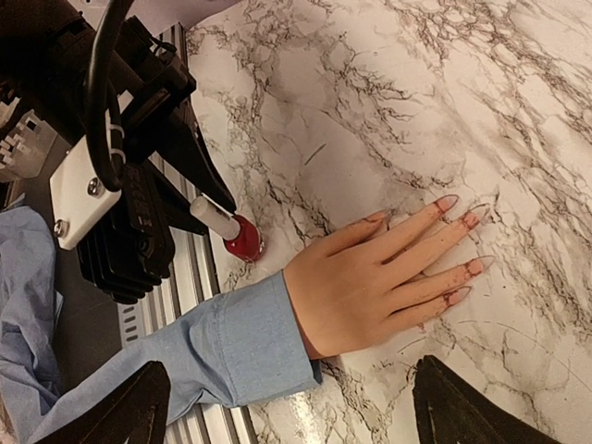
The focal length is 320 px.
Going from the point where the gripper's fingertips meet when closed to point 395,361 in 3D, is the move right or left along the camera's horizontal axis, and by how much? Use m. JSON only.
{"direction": "right", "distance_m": 0.075}

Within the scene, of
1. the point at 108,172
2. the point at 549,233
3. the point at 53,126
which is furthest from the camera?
the point at 549,233

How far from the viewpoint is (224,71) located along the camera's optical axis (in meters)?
0.41

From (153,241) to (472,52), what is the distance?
36.6cm

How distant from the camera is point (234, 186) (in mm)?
313

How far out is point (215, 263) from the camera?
28.5cm

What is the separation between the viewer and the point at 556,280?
178 millimetres

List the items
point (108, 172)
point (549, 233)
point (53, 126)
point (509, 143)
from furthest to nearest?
point (509, 143) > point (549, 233) > point (53, 126) > point (108, 172)

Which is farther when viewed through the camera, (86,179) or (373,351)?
(373,351)

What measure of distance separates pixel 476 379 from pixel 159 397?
0.20m

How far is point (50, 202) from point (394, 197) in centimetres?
54.7

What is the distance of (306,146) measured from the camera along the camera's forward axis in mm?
302

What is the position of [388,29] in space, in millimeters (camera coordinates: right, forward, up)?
(124, 336, 237)

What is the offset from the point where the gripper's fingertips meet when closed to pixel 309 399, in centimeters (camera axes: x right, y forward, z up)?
(1.5, 11.8, -8.1)

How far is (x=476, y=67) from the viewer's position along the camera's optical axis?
273 mm

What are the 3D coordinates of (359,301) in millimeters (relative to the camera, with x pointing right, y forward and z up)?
(47, 202, -53)

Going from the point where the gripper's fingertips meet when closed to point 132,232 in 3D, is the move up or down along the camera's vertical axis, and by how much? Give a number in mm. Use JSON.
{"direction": "up", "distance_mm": 48}

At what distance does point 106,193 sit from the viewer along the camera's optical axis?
0.09 metres

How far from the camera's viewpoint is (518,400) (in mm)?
158

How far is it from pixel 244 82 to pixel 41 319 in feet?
1.31

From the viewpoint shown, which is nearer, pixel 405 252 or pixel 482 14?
pixel 405 252

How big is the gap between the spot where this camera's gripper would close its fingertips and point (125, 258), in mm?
67

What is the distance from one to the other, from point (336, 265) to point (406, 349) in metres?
0.08

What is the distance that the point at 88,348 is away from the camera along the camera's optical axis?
0.30 m

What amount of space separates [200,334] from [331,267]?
10.6 cm

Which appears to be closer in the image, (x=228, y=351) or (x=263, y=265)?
(x=228, y=351)

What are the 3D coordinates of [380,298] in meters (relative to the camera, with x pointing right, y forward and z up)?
(0.061, 0.201, -0.052)
